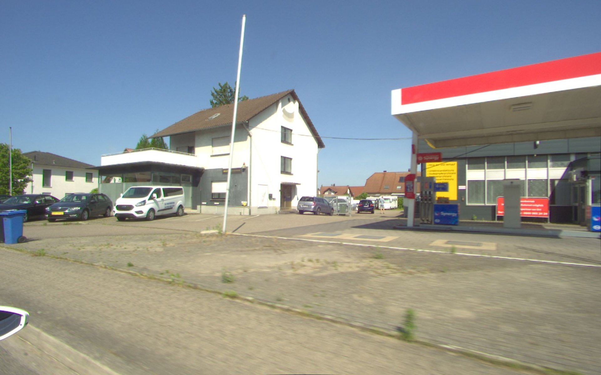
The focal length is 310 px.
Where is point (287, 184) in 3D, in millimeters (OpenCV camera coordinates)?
(-1154, -746, 26306)

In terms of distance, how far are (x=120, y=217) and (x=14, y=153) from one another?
15029mm

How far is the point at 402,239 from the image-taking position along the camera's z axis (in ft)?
31.9

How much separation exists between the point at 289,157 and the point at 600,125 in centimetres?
1941

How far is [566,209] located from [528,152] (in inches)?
148

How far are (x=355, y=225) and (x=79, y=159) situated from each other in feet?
150

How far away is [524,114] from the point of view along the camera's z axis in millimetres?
10753

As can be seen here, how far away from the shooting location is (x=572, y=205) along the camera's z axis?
17.7 m

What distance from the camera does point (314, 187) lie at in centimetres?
3016

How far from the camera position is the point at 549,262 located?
5.59 meters

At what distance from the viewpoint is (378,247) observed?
23.5ft

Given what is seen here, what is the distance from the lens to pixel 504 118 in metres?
11.2

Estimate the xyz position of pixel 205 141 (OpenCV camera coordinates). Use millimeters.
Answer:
(-7727, -4011, 24855)

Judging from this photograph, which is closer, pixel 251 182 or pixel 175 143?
pixel 251 182

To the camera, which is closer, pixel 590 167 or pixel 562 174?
pixel 590 167

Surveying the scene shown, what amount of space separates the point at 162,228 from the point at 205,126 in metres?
13.3

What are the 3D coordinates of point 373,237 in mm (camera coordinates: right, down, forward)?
(2314, 1365, 9763)

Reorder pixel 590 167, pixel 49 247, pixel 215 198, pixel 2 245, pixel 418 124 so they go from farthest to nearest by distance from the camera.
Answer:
pixel 215 198
pixel 590 167
pixel 418 124
pixel 2 245
pixel 49 247

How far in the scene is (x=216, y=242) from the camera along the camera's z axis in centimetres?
826

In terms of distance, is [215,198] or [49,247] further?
[215,198]

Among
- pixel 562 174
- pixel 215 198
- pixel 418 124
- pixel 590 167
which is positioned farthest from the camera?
pixel 215 198

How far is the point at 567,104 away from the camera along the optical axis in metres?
9.70

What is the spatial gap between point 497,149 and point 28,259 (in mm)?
22230
